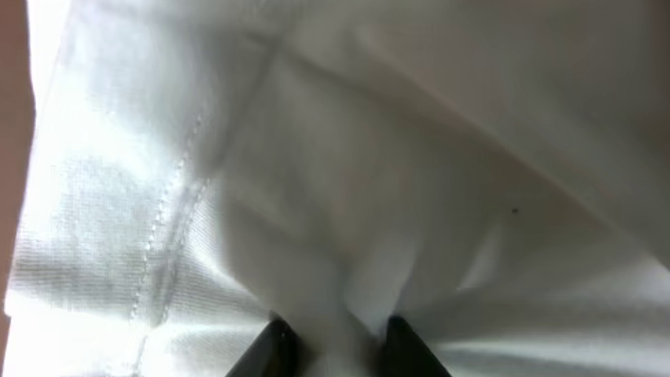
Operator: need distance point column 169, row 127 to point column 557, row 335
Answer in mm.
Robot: They're about 94mm apart.
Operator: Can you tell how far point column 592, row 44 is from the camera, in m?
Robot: 0.078m, roughly.
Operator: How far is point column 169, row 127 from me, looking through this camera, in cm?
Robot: Around 8.6cm.
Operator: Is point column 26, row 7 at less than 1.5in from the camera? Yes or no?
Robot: No
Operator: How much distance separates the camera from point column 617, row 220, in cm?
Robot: About 9.0cm from the camera.
